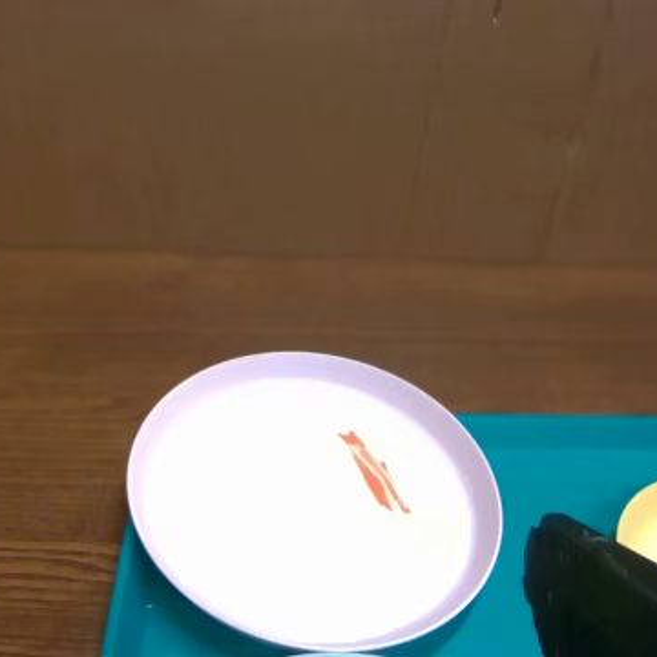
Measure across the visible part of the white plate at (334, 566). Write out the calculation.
Physical size ≈ 17.8 cm
Opposite edges: (130, 501), (499, 501)
Size in the image = 499 - 130 = 369 px
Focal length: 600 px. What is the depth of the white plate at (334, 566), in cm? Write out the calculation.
Depth = focal length * physical size / size in the image = 600 * 17.8 / 369 = 28.9 cm
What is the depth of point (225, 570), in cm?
26.9
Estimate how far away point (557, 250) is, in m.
0.62
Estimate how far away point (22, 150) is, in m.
0.57
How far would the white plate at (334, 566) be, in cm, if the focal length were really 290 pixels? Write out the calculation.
Depth = focal length * physical size / size in the image = 290 * 17.8 / 369 = 14.0 cm
